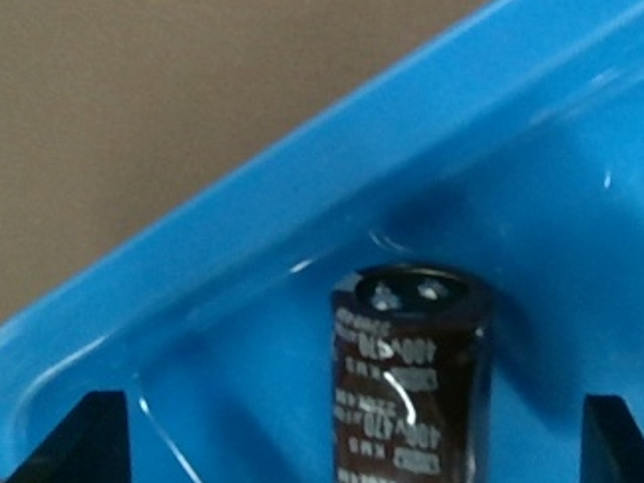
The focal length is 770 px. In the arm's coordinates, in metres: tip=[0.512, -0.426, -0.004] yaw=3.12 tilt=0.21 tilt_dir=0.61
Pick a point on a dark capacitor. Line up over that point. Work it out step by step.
Dark capacitor: pixel (414, 436)
Where the gripper would land: (355, 436)
Error right in the picture ≈ 0.017 m
Error up in the picture ≈ 0.019 m
Picture right, in the arm's axes = (cos(yaw), sin(yaw)) = (cos(3.12), sin(3.12)) = (-1.000, 0.022)
Picture up, in the arm's axes = (-sin(yaw), cos(yaw)) = (-0.022, -1.000)
Move = error right × picture right + error up × picture up = 0.017 × (-1.000, 0.022) + 0.019 × (-0.022, -1.000) = (-0.017, -0.019) m
New position = tip + move = (0.512, -0.426) + (-0.017, -0.019) = (0.495, -0.445) m
Distance to move = √((-0.017)² + (-0.019)²) = 0.025 m
Lined up to begin with (within 0.02 m)? 0.025 ≥ 0.02, so no
